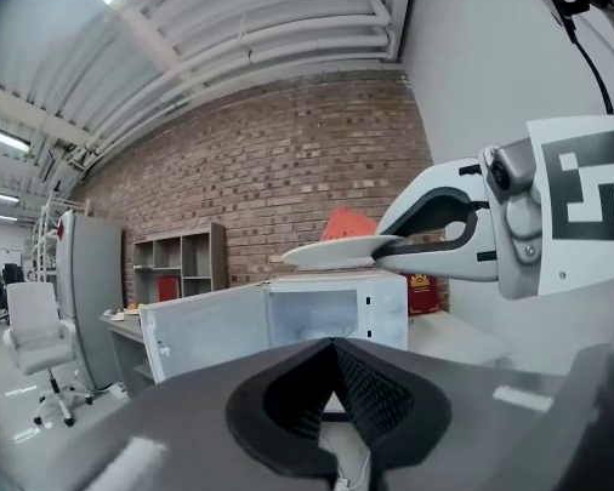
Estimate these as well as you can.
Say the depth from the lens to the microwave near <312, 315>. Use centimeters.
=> The camera is 78.1 centimeters from the microwave near <312, 315>.
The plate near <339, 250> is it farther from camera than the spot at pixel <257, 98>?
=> no
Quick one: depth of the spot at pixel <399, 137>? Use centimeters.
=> The spot at pixel <399, 137> sits about 97.5 centimeters away.
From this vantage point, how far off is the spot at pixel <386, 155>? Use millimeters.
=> Its depth is about 986 millimeters.
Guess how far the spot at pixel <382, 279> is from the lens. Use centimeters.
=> It's 46.5 centimeters away.
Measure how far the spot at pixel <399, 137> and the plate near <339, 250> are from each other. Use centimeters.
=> Around 120.5 centimeters.
